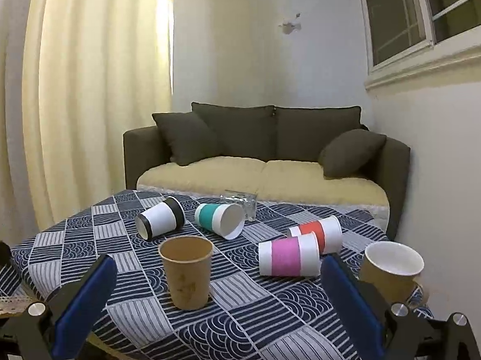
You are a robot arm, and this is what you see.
**If the camera image were flipped horizontally, on which side of the plain brown paper cup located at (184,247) would the brown mug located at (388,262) appear, right or left?**
left

**Suppose two grippers wait at opposite side edges of the image. Which one, left or right, has the shorter reach to the brown mug?**
right

